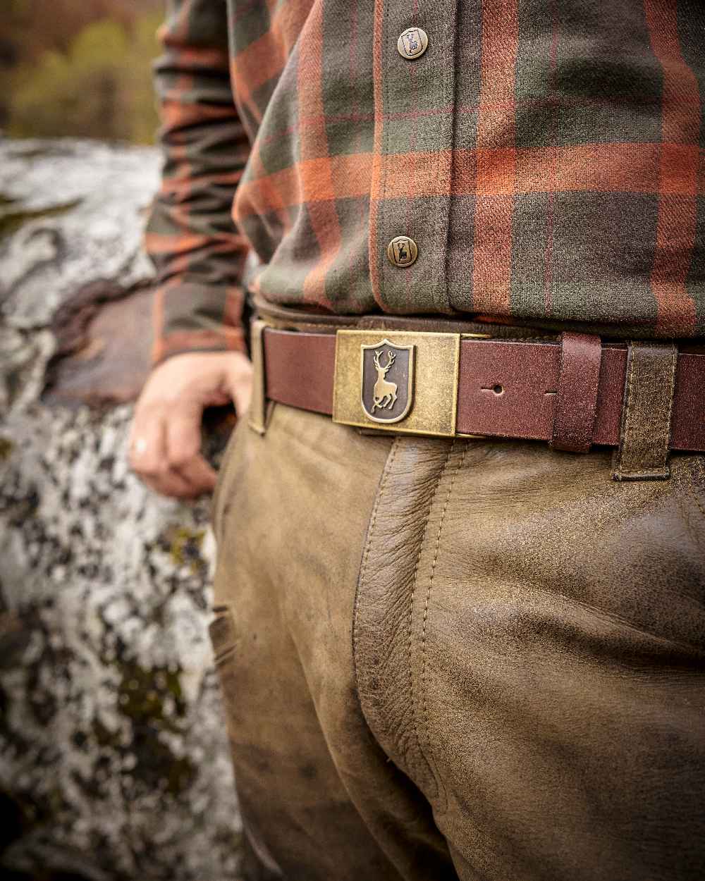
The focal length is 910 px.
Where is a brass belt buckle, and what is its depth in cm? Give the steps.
Location: (397, 380)
Edges: (335, 373), (457, 388)
Size in pixels = sqrt((457 - 335)^2 + (388 - 373)^2) = 123 px
True size: about 5.0 cm
Depth = focal length * true size / size in pixels = 910 * 5.0 / 123 = 37.0 cm
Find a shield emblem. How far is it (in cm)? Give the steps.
Location: (387, 380)
Edges: (387, 339), (387, 421)
Size in pixels = 421 - 339 = 82 px
True size: about 3.3 cm
Depth = focal length * true size / size in pixels = 910 * 3.3 / 82 = 36.6 cm
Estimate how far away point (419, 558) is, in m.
0.366
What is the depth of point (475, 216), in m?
0.352
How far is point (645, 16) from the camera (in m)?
0.339
